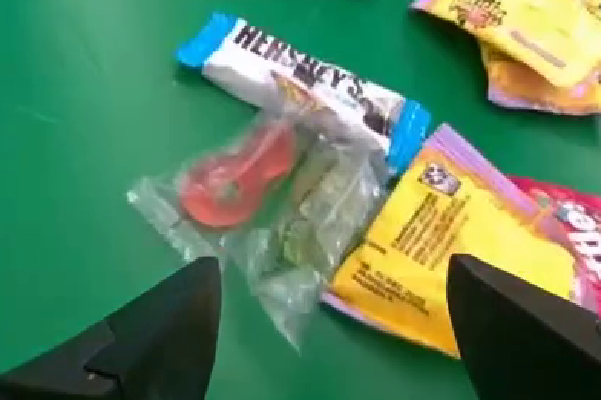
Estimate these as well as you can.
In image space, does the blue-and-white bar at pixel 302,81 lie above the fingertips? yes
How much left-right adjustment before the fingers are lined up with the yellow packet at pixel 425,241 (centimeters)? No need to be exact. right 3 cm
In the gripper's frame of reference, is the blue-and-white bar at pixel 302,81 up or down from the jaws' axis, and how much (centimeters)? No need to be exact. up 3 cm
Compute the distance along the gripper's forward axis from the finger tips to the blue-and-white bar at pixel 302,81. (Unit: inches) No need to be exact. 3 in
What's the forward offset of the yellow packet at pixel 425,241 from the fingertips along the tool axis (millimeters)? 42 mm
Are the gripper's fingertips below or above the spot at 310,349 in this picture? above
